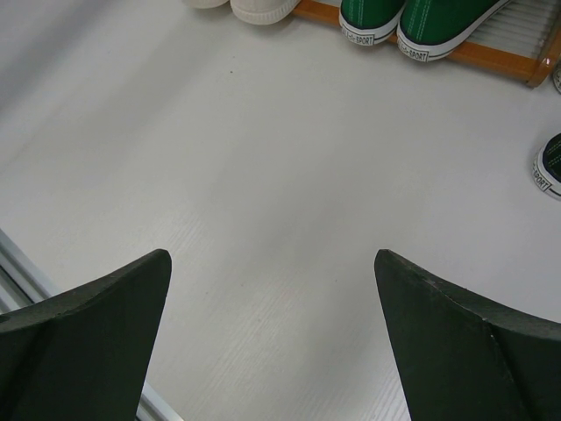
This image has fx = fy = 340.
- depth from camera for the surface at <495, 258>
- 31.1 centimeters.
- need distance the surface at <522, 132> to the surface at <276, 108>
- 26.2 centimeters.
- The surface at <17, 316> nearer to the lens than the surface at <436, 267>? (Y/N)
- Y.
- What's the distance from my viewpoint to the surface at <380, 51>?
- 40.8 centimeters.
